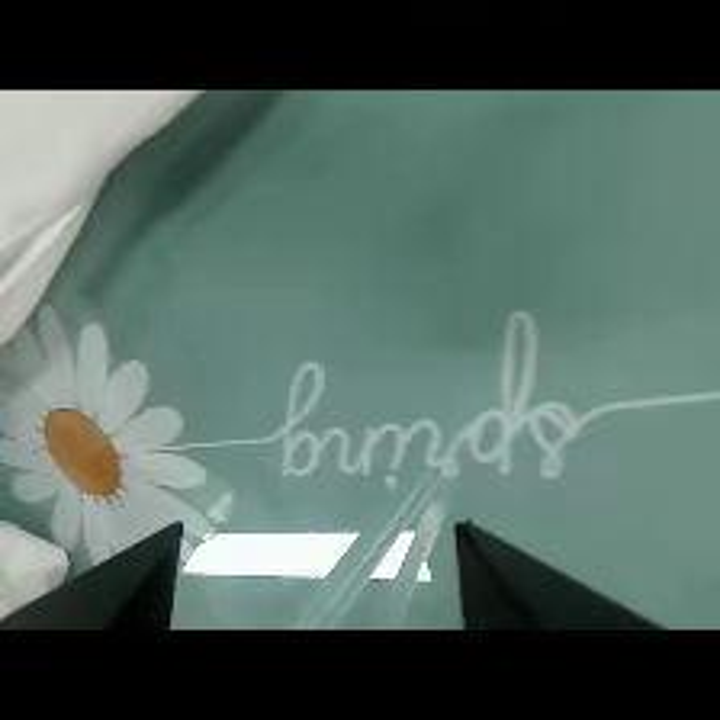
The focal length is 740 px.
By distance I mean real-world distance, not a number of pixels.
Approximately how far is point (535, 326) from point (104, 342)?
0.516ft

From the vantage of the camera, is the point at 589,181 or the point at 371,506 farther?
the point at 371,506

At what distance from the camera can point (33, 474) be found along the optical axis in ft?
1.09

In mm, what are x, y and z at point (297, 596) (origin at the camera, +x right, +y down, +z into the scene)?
(-6, 74, 279)

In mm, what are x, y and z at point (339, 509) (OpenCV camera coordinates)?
(9, 37, 248)

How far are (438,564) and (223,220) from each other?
127 mm

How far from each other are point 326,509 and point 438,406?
6.2 centimetres

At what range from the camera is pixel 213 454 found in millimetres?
267

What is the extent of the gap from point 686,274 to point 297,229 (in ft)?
0.33

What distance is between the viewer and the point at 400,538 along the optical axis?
0.789 feet

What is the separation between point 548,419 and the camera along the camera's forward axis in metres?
0.20

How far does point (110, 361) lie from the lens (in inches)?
10.77

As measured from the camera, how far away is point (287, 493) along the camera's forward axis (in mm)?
257

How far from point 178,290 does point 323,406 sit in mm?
62

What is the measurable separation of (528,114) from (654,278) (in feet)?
0.15

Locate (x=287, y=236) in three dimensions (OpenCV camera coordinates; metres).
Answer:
(-0.007, -0.047, 0.213)

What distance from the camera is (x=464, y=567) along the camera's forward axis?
0.616 ft

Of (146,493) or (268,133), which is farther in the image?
(146,493)

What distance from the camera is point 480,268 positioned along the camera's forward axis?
188 mm

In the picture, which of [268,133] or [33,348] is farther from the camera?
[33,348]

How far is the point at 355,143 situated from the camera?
19.1 centimetres
